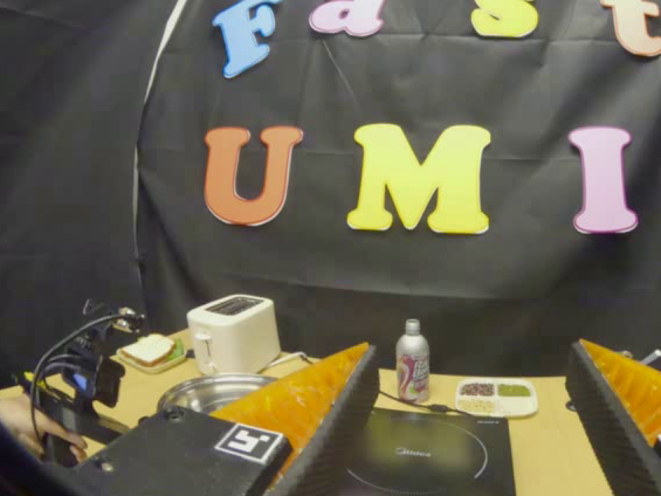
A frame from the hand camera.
Pixel (620, 452) or pixel (585, 234), farther from camera? -> Pixel (585, 234).
Who's farther from the camera here, pixel (388, 198) or pixel (227, 370)? -> Pixel (388, 198).
From the camera, how far is pixel (621, 194)? -> 0.704 meters.
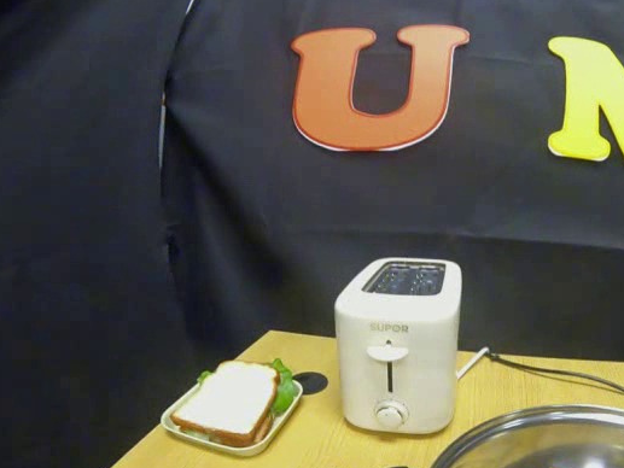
Who's farther from the camera here, pixel (292, 234) or pixel (184, 449)? -> Pixel (292, 234).
From the camera, how far is pixel (254, 313)? -> 0.737 meters.
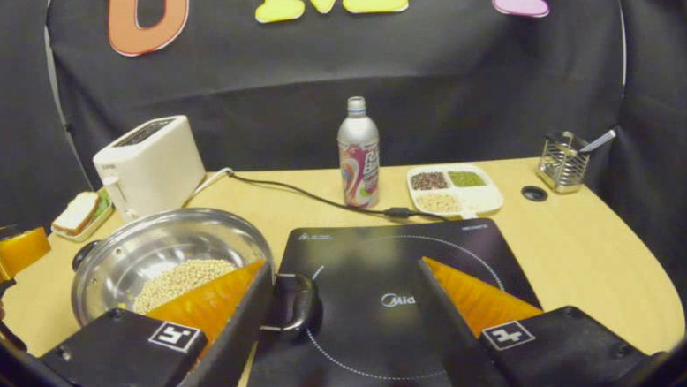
Who's farther from the camera here, pixel (360, 368) or pixel (453, 155)? -> Pixel (453, 155).
From the camera, how far is pixel (127, 273)? -> 0.301 meters.
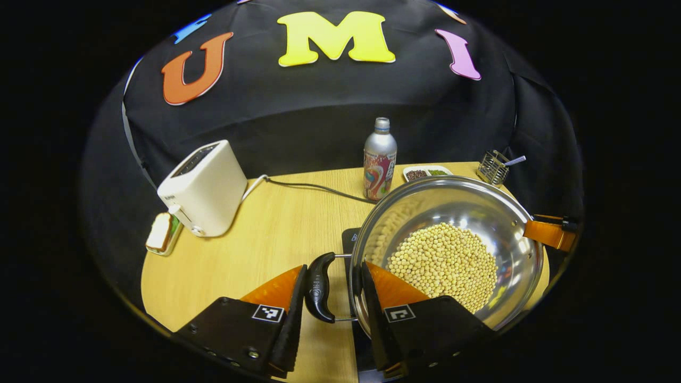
Who's farther from the camera here, pixel (366, 276) or pixel (430, 141)? -> Pixel (430, 141).
From the camera, how far is pixel (275, 194)? -> 0.398 meters.
